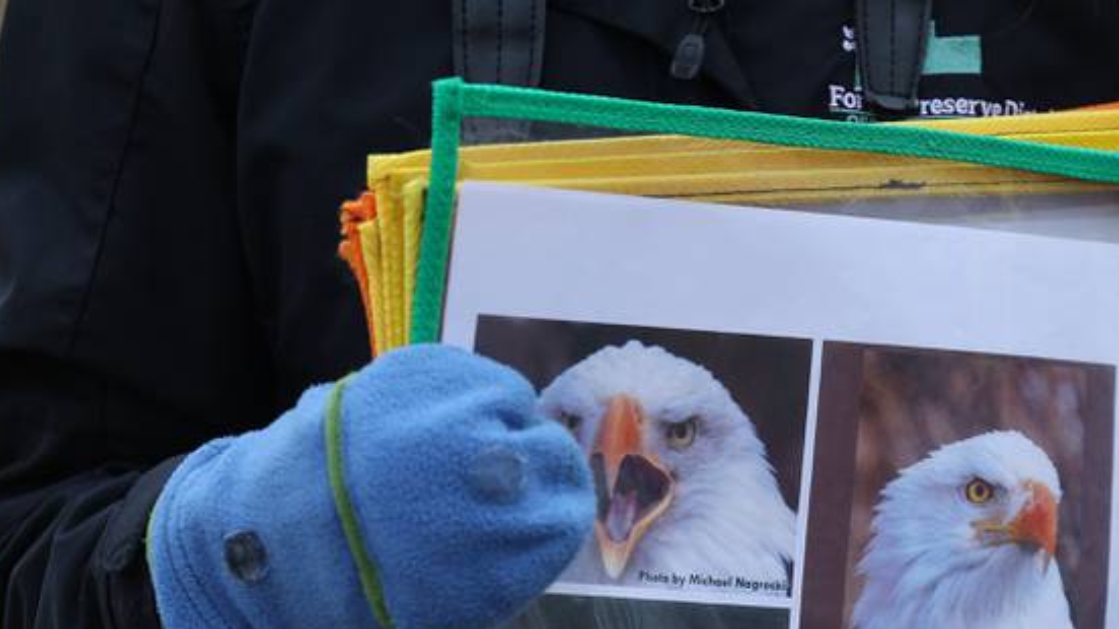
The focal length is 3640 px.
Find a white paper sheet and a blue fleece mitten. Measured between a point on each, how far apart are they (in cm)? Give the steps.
White paper sheet: at (822, 311), depth ≈ 115.5 cm
Blue fleece mitten: at (363, 524), depth ≈ 105.2 cm
Gap across the image ≈ 15.0 cm
Depth gap = 115.5 - 105.2 = 10.3 cm
Straight-line distance = √(gap across the image² + depth gap²) = √(15.0² + 10.3²) = 18.2 cm
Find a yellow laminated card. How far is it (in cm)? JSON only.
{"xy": [805, 496], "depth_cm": 115.8}
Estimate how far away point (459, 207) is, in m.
1.12
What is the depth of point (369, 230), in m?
1.12
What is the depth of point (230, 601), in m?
1.08
